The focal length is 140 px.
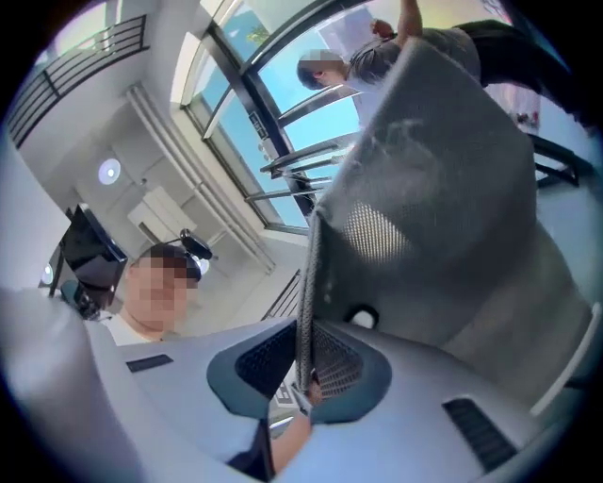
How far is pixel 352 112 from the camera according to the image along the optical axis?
3.001ft

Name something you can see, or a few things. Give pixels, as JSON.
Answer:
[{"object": "bag", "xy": [443, 188]}]
